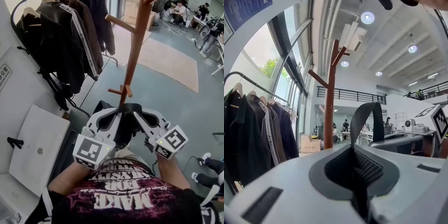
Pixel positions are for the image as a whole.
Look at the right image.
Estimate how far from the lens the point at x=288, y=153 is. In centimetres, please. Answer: 67.2 cm
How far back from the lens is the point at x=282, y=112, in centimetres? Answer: 72.9 cm
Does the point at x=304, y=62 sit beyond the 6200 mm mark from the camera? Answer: nope
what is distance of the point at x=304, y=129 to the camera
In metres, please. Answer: 3.610 m
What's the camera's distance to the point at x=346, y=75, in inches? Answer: 208.1 in
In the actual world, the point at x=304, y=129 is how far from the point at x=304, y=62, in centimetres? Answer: 309.3 cm
